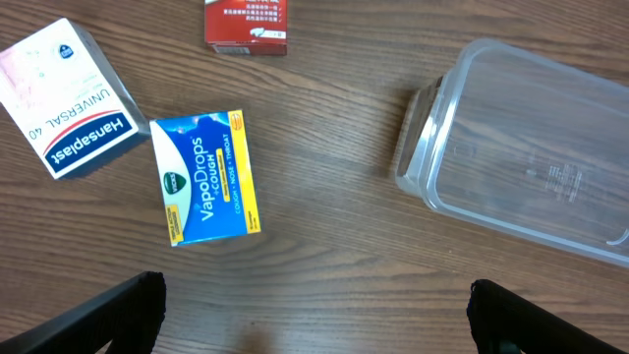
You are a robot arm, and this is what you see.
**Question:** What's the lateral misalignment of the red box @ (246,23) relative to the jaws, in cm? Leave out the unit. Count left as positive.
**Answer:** 6

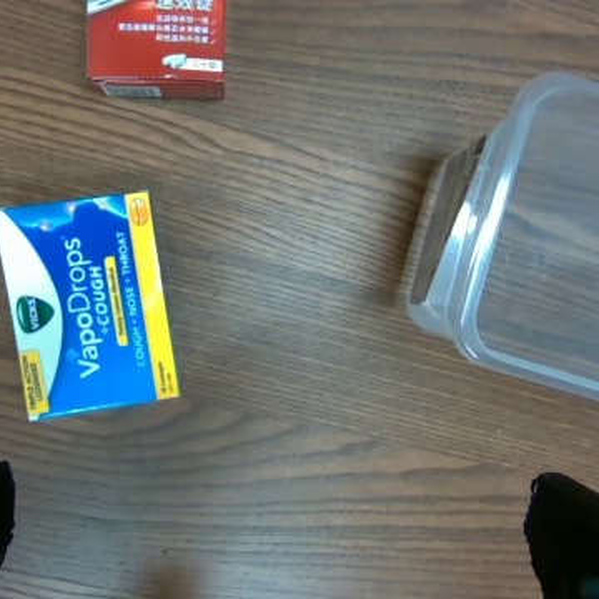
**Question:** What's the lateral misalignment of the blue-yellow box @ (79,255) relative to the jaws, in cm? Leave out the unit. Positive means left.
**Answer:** 10

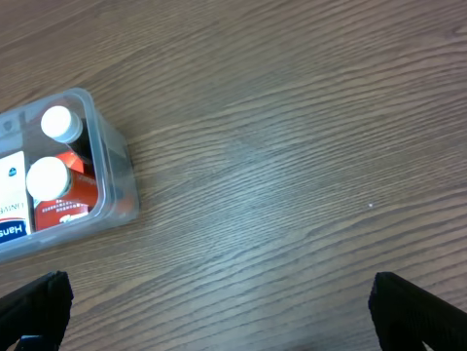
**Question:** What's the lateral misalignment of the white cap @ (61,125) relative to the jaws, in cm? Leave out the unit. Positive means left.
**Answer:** 14

